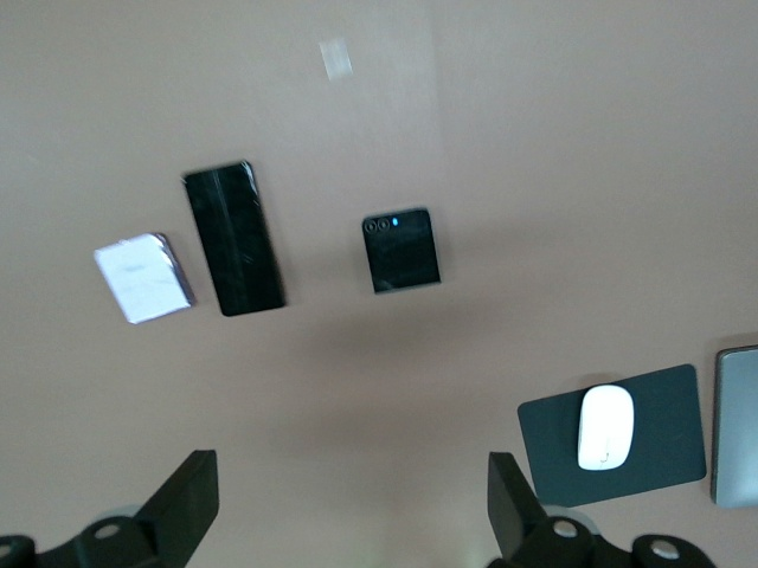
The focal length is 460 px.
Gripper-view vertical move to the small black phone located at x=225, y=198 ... Up
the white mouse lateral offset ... Right by 263mm
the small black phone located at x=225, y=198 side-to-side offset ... Left by 150mm
